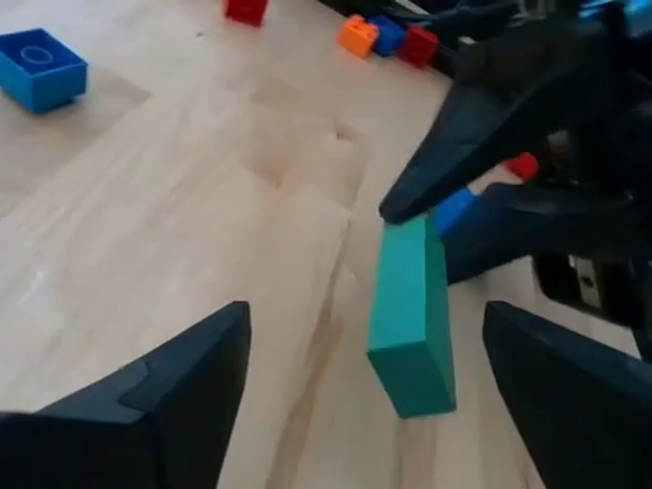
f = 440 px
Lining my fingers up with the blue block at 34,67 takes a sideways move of fifteen centimetres left.
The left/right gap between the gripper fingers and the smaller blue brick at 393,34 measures six centimetres right.
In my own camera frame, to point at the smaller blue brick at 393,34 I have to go up.
